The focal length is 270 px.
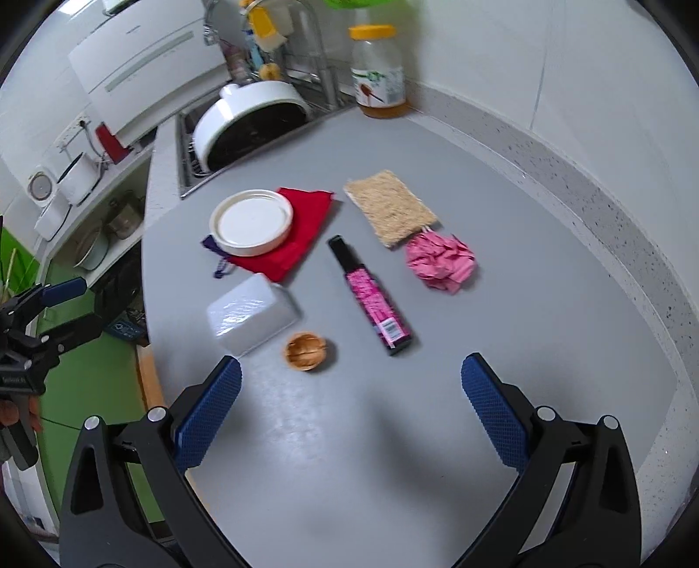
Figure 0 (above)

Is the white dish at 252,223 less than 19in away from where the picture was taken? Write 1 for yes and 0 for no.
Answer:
1
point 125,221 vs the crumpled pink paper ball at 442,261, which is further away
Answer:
Point 125,221
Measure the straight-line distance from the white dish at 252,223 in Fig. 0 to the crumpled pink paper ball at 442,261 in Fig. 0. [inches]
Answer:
8.2in
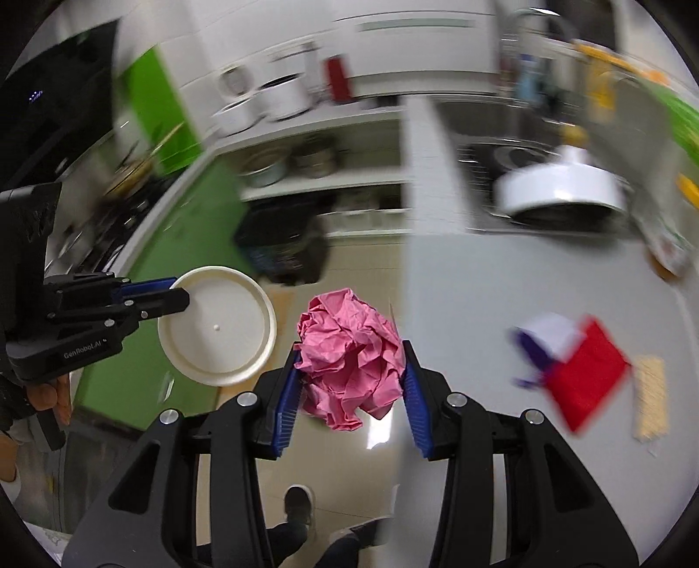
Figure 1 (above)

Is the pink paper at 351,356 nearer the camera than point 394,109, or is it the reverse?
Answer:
The pink paper at 351,356
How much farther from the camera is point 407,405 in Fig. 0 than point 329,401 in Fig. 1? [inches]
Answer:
3.8in
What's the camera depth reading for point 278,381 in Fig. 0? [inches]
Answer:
8.7in
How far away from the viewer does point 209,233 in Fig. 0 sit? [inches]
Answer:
13.0in
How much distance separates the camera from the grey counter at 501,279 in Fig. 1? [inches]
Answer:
11.8in
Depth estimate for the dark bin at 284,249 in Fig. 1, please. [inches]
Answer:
48.6in
